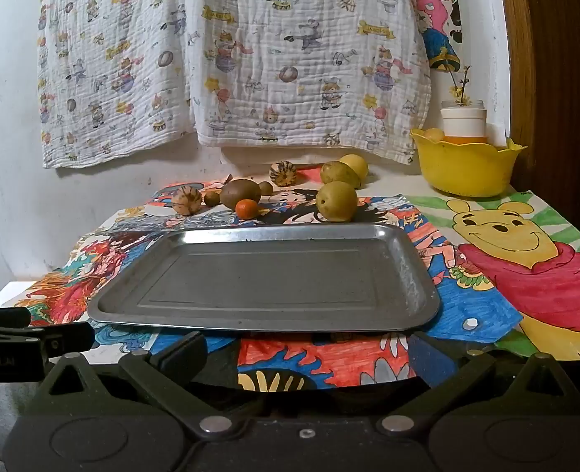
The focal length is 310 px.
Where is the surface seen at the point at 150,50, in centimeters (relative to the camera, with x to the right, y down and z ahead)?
(-30.8, -40.9, 54.2)

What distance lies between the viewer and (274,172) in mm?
591

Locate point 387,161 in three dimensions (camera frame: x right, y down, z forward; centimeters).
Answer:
(20.0, -15.6, 61.1)

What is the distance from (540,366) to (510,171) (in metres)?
0.480

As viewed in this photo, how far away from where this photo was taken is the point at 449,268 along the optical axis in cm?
24.4

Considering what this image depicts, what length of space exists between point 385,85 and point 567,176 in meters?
0.410

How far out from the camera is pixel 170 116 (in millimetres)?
589

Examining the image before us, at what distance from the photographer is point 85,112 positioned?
2.008 feet

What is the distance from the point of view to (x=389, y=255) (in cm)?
31.2

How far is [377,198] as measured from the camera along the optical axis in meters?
0.491

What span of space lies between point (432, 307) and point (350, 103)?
46.9cm

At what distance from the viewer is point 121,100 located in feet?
1.974

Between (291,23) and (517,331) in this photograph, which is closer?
(517,331)

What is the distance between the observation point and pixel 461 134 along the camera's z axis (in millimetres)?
438

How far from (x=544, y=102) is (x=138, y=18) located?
85.9cm

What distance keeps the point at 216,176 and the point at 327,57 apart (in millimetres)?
348

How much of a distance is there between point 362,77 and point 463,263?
43.7cm

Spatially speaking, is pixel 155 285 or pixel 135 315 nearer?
pixel 135 315

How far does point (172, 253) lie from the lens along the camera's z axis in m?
0.371

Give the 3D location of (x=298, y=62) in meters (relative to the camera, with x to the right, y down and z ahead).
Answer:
(0.013, -0.337, 0.536)

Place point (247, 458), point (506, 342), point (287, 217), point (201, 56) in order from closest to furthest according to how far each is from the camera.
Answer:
point (247, 458) → point (506, 342) → point (287, 217) → point (201, 56)

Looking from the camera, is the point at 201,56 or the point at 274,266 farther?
the point at 201,56

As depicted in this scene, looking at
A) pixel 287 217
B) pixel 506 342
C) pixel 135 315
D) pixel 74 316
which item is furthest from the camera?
pixel 287 217
